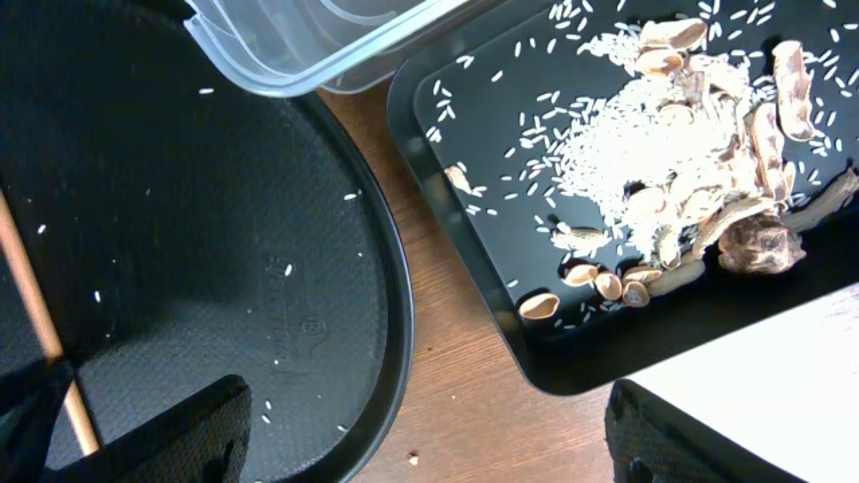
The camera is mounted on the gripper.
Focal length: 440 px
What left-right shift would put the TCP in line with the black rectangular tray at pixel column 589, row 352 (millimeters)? right: 92
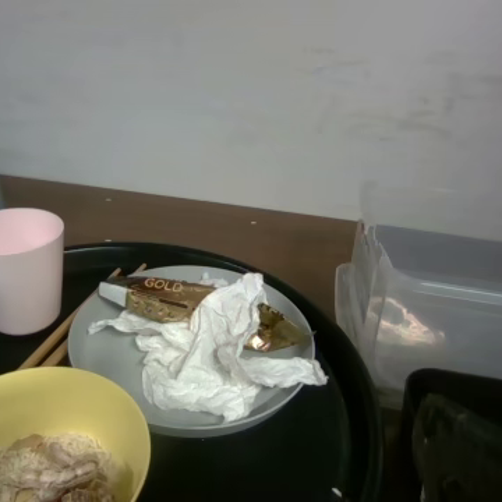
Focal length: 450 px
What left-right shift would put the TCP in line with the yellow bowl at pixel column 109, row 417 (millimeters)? left: 51
